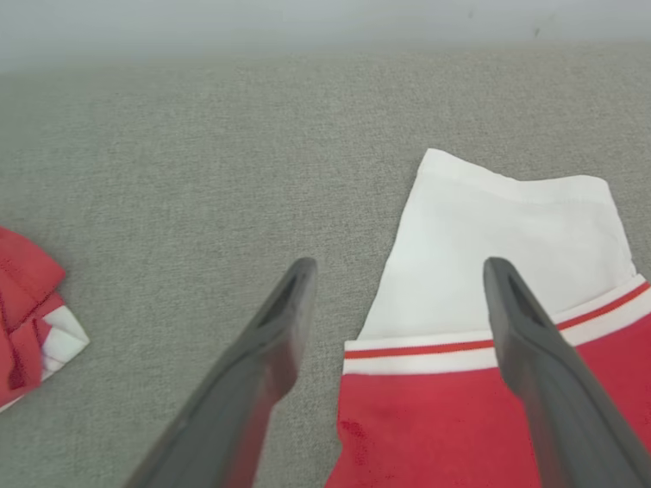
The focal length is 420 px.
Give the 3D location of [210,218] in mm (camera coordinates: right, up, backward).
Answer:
(-59, 13, -229)

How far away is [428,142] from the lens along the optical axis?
0.25 metres

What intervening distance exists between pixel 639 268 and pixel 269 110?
0.765ft

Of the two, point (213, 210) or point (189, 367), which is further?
point (213, 210)

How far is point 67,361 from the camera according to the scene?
0.20 metres

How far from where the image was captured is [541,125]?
25.2 centimetres

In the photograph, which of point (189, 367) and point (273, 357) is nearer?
point (273, 357)

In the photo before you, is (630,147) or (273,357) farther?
(630,147)

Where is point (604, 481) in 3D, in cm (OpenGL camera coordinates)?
(3.7, -3.2, -5.1)

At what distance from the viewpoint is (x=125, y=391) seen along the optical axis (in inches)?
7.66

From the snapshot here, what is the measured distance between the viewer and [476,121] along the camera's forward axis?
25.5 centimetres

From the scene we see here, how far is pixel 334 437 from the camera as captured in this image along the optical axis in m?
0.18

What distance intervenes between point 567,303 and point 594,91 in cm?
18.3

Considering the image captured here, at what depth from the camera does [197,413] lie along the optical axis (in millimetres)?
70

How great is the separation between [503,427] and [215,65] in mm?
281

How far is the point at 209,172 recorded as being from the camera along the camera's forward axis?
9.57 inches

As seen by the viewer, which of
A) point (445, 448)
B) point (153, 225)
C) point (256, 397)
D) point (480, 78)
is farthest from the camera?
point (480, 78)

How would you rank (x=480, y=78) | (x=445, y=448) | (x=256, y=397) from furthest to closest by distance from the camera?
(x=480, y=78), (x=445, y=448), (x=256, y=397)

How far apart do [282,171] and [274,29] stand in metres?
0.26

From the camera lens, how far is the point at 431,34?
1.433 ft

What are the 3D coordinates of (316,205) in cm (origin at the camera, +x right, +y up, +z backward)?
(-0.5, 2.1, -22.9)

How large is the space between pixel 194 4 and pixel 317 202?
0.939 ft

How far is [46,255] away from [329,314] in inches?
5.32
